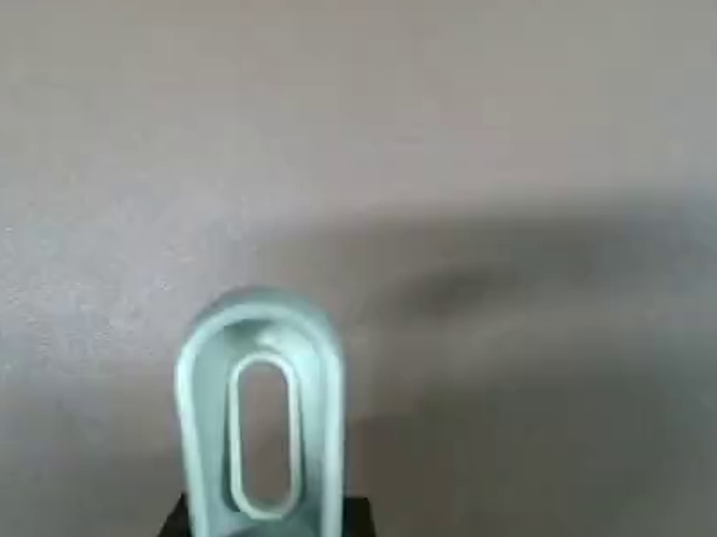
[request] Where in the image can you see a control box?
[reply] not visible
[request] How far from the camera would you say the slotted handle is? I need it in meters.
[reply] approx. 0.220 metres
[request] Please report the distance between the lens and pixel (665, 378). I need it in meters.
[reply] approx. 0.230 metres
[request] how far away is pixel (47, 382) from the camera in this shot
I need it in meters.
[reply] approx. 0.223 metres
